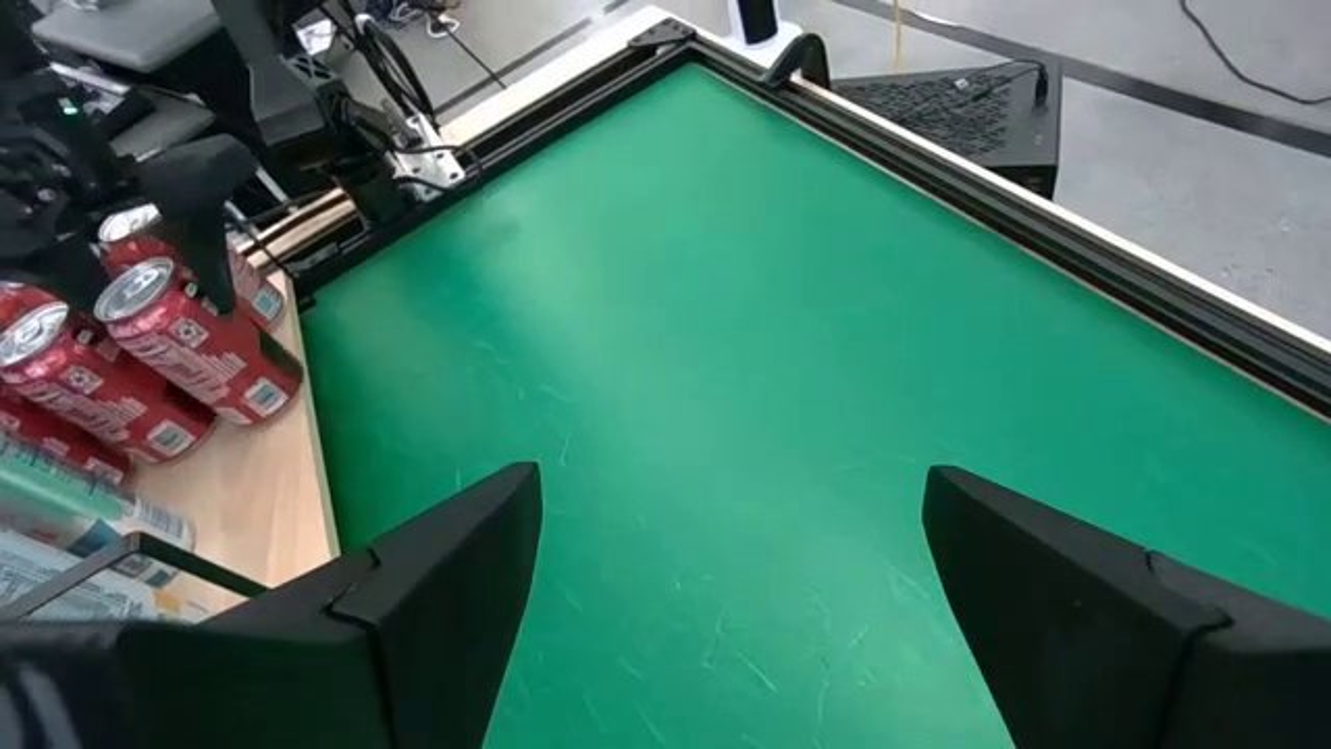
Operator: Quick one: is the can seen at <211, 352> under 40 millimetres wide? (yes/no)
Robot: No.
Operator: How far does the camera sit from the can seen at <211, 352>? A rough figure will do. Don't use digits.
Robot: Four hundred fifty-three millimetres.
